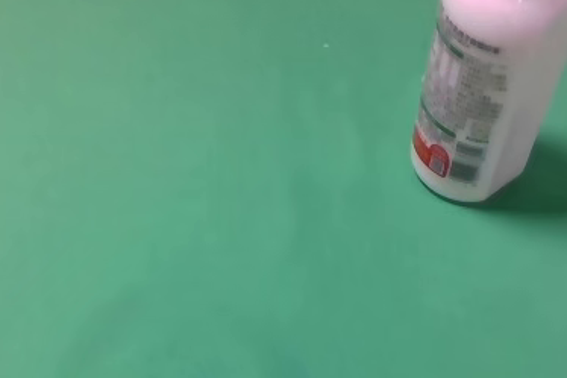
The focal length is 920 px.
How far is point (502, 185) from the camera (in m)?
0.46
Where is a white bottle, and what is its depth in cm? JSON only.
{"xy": [511, 9], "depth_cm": 35.5}
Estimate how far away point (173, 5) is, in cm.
52.1
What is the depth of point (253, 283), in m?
0.42
